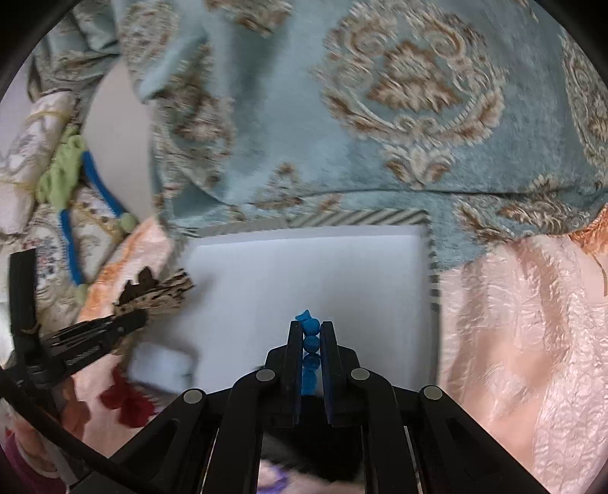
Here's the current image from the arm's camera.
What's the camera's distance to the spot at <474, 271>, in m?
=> 0.176 m
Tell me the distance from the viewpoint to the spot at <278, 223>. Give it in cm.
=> 26.0 cm
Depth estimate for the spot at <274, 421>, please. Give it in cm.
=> 6.4 cm
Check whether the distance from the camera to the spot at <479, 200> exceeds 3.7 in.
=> yes
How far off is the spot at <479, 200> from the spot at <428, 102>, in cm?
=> 12.0 cm
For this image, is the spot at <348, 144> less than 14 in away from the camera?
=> yes
